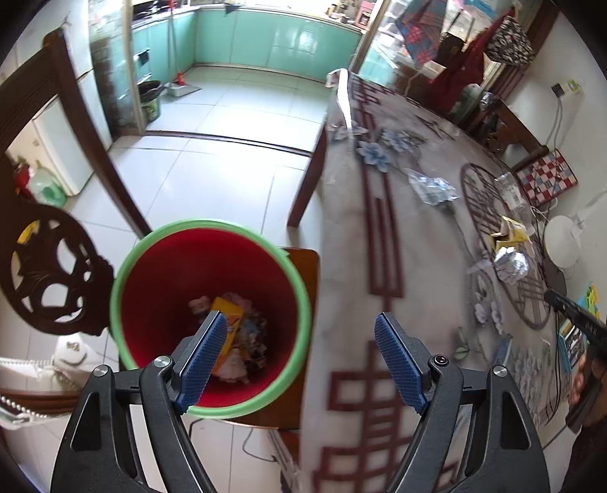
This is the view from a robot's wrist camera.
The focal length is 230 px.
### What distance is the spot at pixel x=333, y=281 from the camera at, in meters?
I'd say 0.222 m.

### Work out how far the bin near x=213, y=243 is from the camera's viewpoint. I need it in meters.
Approximately 0.308 m.

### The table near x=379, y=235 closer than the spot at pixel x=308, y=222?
Yes

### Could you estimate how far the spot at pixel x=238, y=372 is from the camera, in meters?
It's 0.317 m away.

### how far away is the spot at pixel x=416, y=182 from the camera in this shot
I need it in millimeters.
Roughly 298 mm from the viewpoint.

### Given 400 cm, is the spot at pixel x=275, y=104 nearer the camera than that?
Yes

